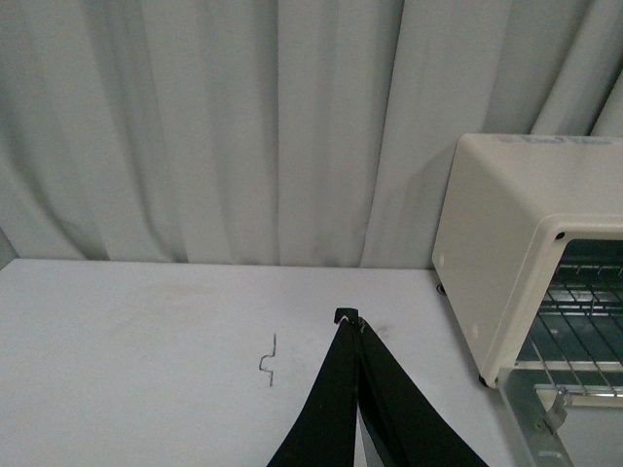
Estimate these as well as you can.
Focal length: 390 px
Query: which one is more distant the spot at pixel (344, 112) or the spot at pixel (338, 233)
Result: the spot at pixel (338, 233)
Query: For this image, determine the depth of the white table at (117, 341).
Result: about 0.454 m
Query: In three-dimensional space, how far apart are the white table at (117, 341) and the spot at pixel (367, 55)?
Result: about 0.425 m
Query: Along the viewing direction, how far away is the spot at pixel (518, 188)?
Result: about 0.329 m
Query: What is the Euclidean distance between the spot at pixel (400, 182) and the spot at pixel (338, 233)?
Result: about 0.108 m
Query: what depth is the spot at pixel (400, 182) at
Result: about 0.475 m
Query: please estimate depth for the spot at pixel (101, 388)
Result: about 0.401 m
